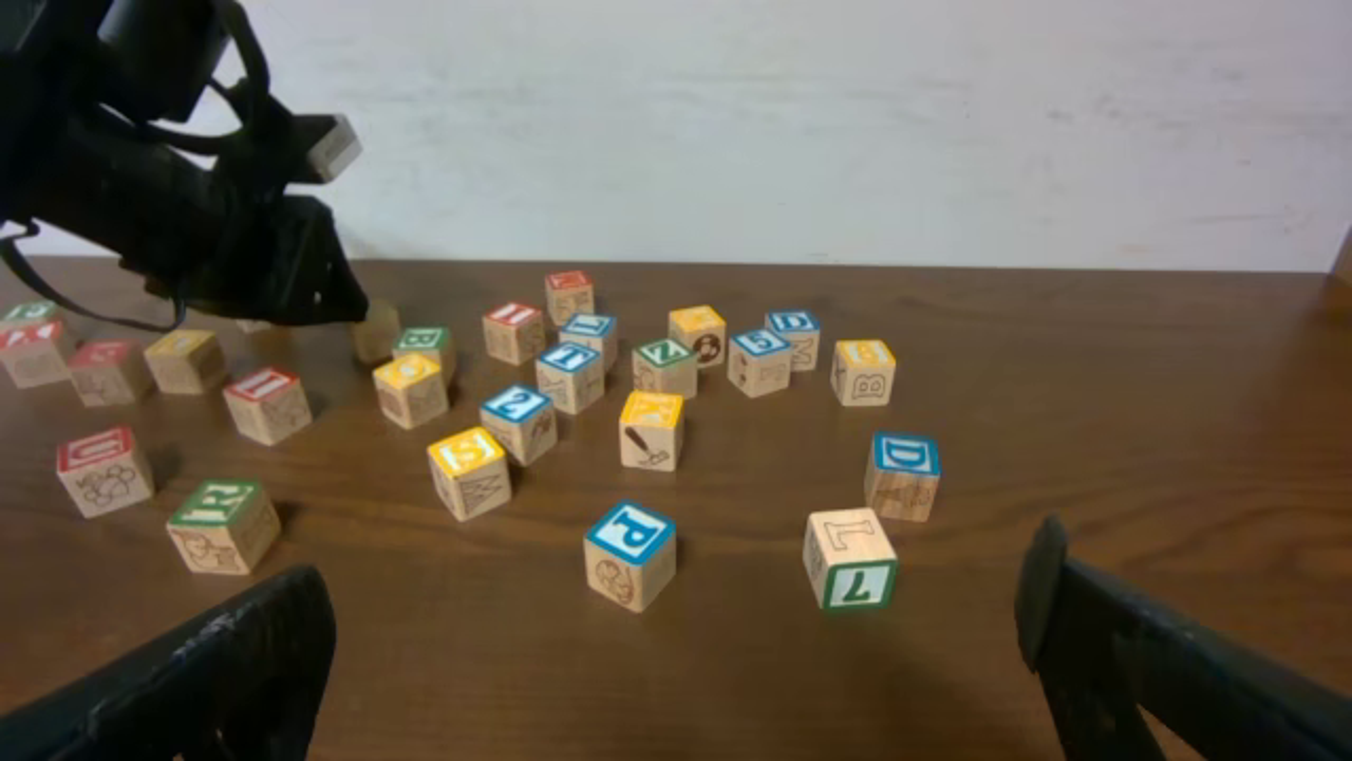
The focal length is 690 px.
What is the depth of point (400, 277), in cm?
58.9
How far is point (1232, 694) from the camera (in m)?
0.062
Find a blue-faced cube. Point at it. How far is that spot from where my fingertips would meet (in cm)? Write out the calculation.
Where the fingertips would meet: at (668, 629), depth ≈ 9.5 cm
Blue-faced cube: at (630, 540), depth ≈ 28.8 cm
Ahead = object depth − fingertip depth = 28.8 − 9.5 = 19.3 cm
Right of the fingertips ≈ -1.6 cm
Down from the fingertips ≈ 3.3 cm
Total distance = √(ahead² + right² + down²) = √(19.3² + (-1.6)² + 3.3²) = 19.6 cm
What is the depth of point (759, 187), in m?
0.580
